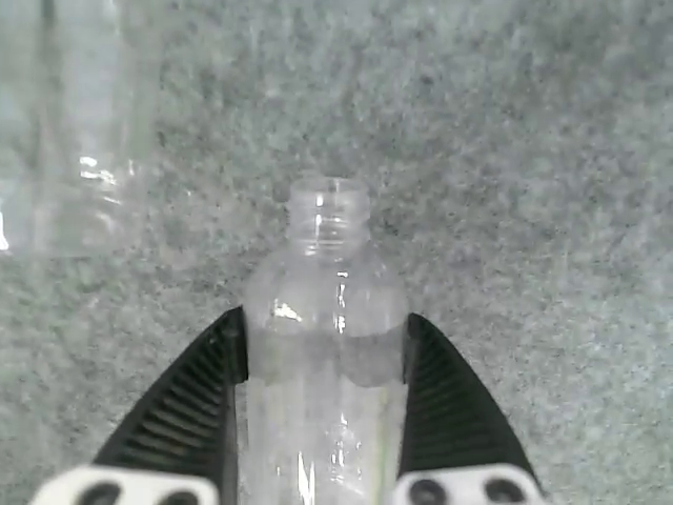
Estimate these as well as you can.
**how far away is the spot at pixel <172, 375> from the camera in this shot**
approximately 4.0 in

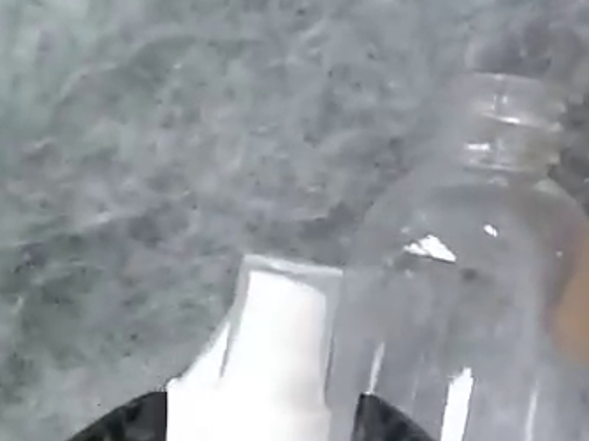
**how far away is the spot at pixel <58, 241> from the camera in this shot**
approximately 6.2 in

